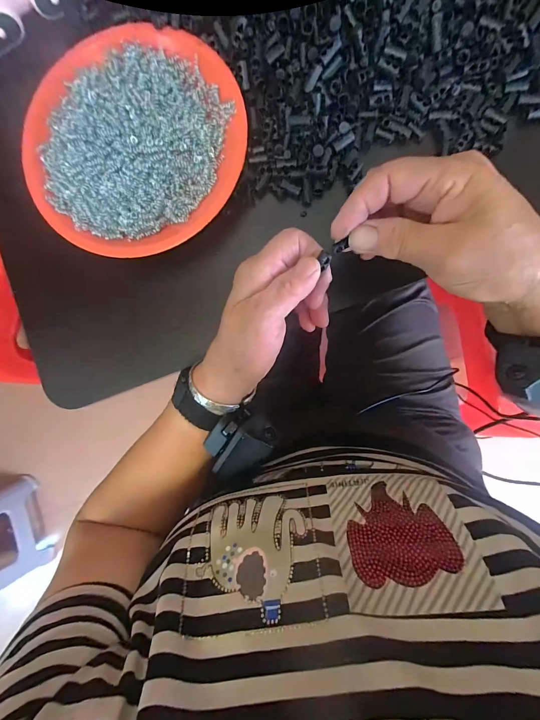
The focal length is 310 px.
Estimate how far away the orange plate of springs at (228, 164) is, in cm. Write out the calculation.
Edges: (134, 23), (134, 258)
True size ≈ 20.1 cm
Size in the image = 258 - 23 = 235 px
Distance = focal length × true size / size in the image = 310 × 20.1 / 235 = 26.5 cm
